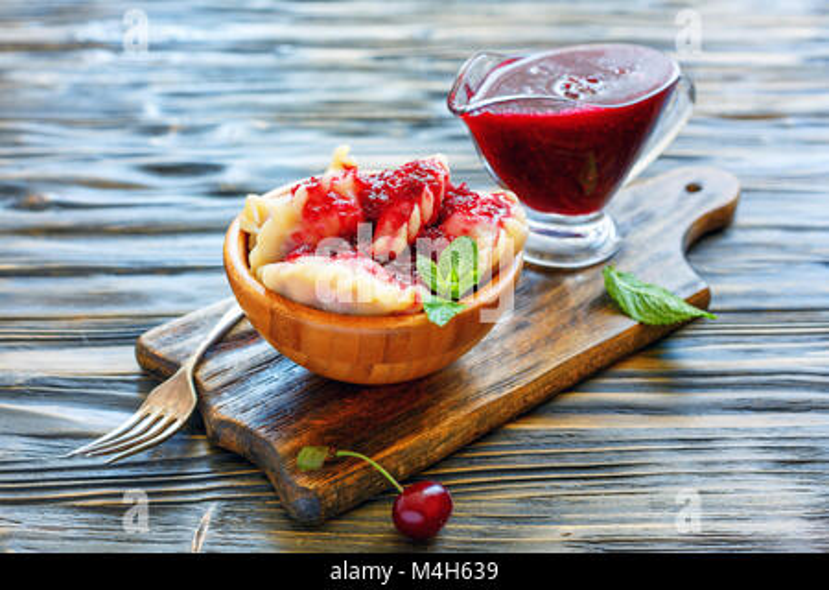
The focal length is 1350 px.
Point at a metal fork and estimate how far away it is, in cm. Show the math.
Position in the image: (161, 404)
Endpoints: (107, 461), (242, 312)
Span in pixels = sqrt((242 - 107)^2 + (461 - 312)^2) = 201 px
Actual span ≈ 9.2 cm
Depth = focal length * actual span / span in pixels = 1350 * 9.2 / 201 = 61.8 cm
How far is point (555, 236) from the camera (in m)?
0.746
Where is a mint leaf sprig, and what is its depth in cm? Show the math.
Position in the image: (649, 301)
Endpoints: (605, 283), (715, 318)
Span in pixels = sqrt((715 - 605)^2 + (318 - 283)^2) = 115 px
Actual span ≈ 5.8 cm
Depth = focal length * actual span / span in pixels = 1350 * 5.8 / 115 = 68.1 cm
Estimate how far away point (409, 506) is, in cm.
55.8
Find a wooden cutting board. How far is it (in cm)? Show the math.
Position in the image: (463, 389)
Endpoints: (220, 445), (734, 207)
Span in pixels = sqrt((734 - 220)^2 + (445 - 207)^2) = 566 px
Actual span ≈ 26.7 cm
Depth = focal length * actual span / span in pixels = 1350 * 26.7 / 566 = 63.7 cm
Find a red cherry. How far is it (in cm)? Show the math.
Position in the image: (422, 509)
Endpoints: (400, 531), (444, 487)
Span in pixels = sqrt((444 - 400)^2 + (531 - 487)^2) = 62 px
Actual span ≈ 2.6 cm
Depth = focal length * actual span / span in pixels = 1350 * 2.6 / 62 = 56.6 cm
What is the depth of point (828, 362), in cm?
66.0
